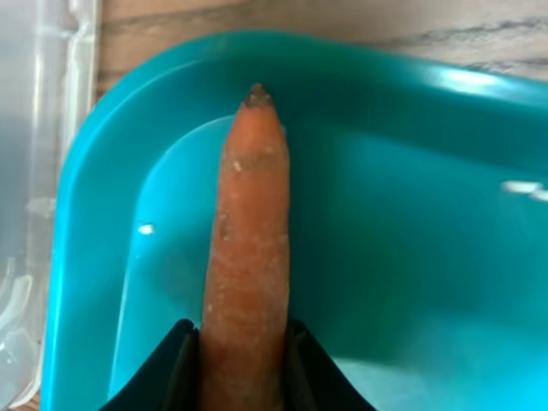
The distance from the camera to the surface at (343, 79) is 73 millimeters.
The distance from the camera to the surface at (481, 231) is 86 millimeters.
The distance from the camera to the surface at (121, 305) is 109 millimeters.
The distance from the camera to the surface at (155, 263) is 104 millimeters.
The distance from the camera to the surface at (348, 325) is 98 millimeters.
